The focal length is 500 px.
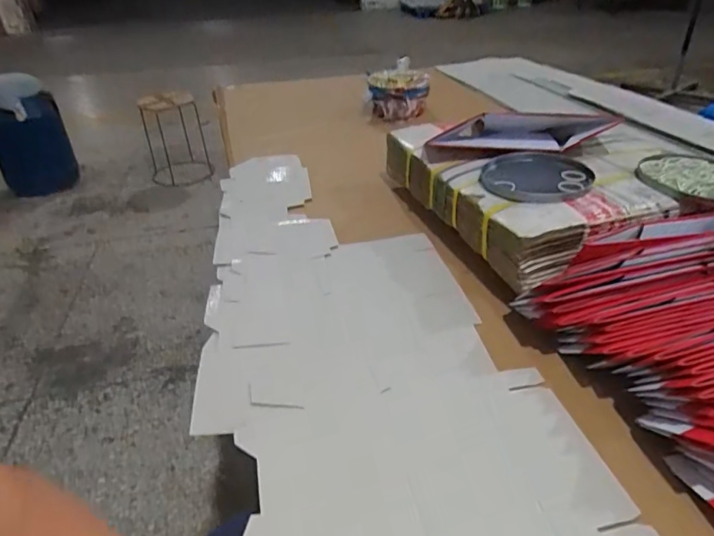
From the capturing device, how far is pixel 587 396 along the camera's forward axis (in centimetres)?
59.9

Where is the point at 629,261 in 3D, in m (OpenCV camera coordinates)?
(0.351, -0.008, 0.649)

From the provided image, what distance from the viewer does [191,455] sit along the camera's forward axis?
1410mm

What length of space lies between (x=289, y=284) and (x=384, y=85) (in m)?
0.909

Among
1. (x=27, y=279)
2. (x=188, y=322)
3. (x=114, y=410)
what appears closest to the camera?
(x=114, y=410)

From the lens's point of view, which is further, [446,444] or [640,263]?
[640,263]

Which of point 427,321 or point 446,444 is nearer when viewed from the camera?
point 446,444

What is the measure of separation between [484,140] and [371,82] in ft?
2.372

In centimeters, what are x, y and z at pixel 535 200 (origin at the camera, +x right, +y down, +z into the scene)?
(26.2, -9.9, 73.9)

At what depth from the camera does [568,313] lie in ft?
2.037

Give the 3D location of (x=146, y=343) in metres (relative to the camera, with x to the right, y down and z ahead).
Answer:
(-0.759, 0.270, 1.816)

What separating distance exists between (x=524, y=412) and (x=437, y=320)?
0.182 metres

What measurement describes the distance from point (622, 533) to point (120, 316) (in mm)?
1978

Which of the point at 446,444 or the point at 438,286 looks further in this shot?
the point at 438,286

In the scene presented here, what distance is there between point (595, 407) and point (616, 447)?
59 mm

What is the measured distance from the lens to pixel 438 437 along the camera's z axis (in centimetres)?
55.7

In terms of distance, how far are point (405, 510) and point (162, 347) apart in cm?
149.0

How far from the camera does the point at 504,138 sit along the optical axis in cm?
89.5

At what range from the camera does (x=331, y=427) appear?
1.866ft

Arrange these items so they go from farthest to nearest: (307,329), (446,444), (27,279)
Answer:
1. (27,279)
2. (307,329)
3. (446,444)

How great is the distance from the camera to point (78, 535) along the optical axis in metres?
0.318

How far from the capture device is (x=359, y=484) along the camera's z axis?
1.673ft

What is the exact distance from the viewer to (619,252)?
656 mm
